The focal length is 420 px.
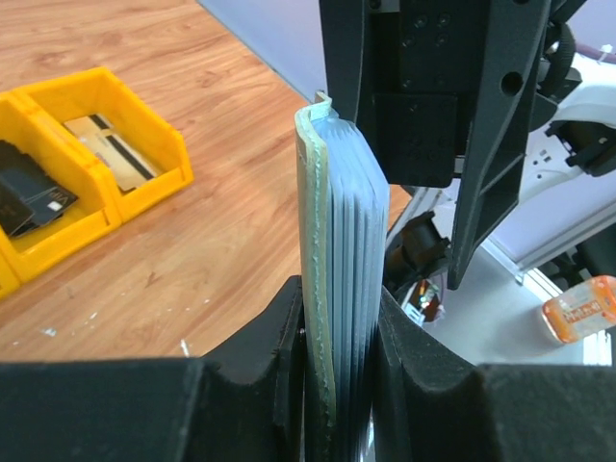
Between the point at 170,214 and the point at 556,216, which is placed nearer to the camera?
the point at 170,214

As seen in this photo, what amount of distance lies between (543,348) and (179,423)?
927 millimetres

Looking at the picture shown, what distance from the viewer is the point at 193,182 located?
0.631m

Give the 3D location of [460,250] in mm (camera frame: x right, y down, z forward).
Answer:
(60, 8, 158)

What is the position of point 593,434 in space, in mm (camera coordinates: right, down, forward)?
(21, 15, 28)

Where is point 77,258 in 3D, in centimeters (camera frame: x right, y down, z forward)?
(-26.3, 3.2, 49.8)

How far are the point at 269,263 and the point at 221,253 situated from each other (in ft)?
0.228

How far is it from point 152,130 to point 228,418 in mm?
581

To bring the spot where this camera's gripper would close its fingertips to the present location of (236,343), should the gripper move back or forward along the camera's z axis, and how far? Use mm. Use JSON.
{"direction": "back", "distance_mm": 59}

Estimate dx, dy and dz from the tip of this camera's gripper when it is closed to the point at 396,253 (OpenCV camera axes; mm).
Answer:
(132, 17, 520)

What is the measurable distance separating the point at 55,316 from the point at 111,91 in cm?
29.8

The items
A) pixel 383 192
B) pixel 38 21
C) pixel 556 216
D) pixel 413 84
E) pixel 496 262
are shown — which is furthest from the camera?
pixel 496 262

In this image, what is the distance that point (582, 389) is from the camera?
0.100 feet

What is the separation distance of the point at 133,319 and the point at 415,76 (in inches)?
16.68

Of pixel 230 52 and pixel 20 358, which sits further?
pixel 230 52

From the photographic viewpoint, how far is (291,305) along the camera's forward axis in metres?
0.116

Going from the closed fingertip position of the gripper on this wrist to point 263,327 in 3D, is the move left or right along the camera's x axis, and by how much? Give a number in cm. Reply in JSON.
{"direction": "left", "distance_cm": 2.3}

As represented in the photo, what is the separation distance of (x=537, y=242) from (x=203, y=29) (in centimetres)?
81.9

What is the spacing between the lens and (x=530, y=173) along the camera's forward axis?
0.496 meters

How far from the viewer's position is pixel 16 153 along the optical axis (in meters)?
0.513

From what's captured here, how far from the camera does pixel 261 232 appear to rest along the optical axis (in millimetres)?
637

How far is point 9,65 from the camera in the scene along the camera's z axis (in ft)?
1.962

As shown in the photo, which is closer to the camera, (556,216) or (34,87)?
(34,87)

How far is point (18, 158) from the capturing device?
20.05 inches

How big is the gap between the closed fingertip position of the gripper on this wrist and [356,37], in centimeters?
10.5

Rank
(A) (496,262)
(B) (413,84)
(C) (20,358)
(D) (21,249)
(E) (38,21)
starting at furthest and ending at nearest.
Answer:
(A) (496,262), (E) (38,21), (D) (21,249), (C) (20,358), (B) (413,84)

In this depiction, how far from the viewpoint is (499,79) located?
0.506 ft
